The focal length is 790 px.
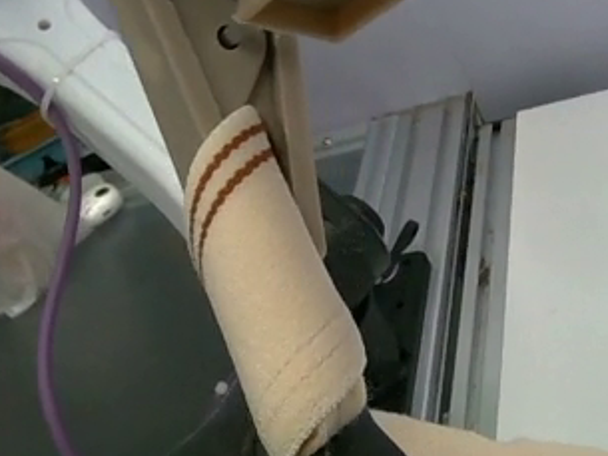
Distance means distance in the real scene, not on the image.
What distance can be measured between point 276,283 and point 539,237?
455 millimetres

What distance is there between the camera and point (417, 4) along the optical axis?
644mm

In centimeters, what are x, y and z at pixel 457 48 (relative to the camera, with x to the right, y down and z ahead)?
(12.8, -14.9, 66.2)

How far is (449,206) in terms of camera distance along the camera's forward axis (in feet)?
1.953

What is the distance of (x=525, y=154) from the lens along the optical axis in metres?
0.597

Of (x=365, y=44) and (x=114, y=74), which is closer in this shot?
(x=114, y=74)

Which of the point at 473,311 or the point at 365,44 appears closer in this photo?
the point at 473,311

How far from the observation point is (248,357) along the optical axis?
10.6 centimetres

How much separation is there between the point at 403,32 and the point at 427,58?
0.103ft

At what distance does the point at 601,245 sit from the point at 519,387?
0.114m

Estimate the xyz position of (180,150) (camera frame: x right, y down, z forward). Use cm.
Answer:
(-1.8, -1.1, 11.7)

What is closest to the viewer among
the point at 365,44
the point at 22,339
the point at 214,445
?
the point at 214,445

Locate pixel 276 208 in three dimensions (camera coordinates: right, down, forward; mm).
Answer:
(-4, -3, 106)

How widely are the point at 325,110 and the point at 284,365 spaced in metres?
0.649

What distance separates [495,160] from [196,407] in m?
0.298

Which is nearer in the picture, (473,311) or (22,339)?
(473,311)

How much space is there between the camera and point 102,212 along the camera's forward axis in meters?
0.823

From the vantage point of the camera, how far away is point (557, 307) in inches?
18.86

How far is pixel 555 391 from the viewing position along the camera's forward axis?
1.435ft

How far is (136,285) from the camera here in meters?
0.719

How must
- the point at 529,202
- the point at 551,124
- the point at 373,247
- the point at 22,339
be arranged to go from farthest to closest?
the point at 22,339 > the point at 551,124 > the point at 529,202 > the point at 373,247

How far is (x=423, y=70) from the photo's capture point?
68.5 centimetres

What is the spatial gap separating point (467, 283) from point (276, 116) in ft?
1.449
